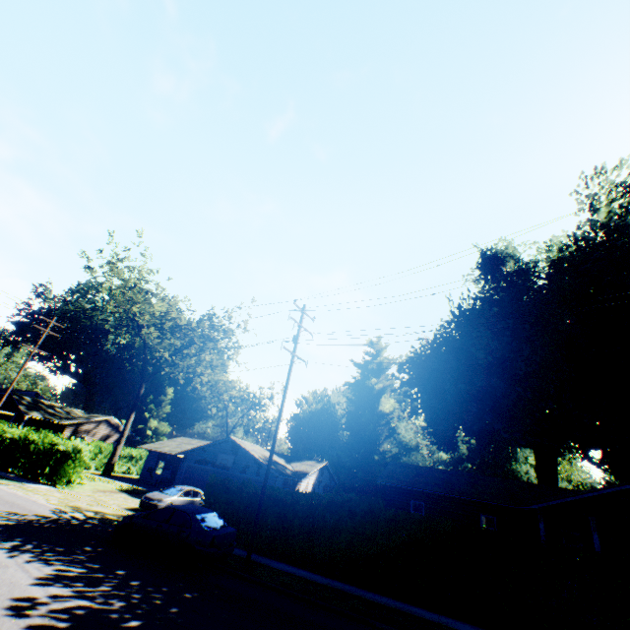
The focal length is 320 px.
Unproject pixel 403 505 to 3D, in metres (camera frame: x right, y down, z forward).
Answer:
(7.21, 15.58, 25.77)

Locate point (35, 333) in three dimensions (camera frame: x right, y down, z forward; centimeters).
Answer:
(-6274, 409, 7081)

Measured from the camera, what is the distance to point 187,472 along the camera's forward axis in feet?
95.8

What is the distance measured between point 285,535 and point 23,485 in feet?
55.6

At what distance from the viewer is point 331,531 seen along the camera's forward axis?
14.3 meters

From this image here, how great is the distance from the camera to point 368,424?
4209 cm

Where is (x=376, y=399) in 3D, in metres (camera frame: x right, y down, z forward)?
(8.50, 11.63, 43.53)

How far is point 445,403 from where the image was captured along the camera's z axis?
1222 inches

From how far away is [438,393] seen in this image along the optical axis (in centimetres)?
3130

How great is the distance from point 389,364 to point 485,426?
1716 cm

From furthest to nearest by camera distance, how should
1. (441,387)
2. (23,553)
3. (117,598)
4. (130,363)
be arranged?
(130,363), (441,387), (23,553), (117,598)

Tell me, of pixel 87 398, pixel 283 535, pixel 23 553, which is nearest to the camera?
pixel 23 553

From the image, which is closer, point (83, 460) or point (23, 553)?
point (23, 553)

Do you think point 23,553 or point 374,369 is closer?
point 23,553

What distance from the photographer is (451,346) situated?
35.8 m

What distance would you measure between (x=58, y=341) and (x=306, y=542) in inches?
2786

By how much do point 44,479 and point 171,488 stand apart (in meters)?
10.7

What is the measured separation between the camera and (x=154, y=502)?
1916 cm

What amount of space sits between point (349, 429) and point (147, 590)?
3462cm

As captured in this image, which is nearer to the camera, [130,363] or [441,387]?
[441,387]

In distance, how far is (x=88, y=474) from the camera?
3262 cm

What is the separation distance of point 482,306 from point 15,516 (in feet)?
92.6

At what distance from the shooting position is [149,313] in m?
42.9
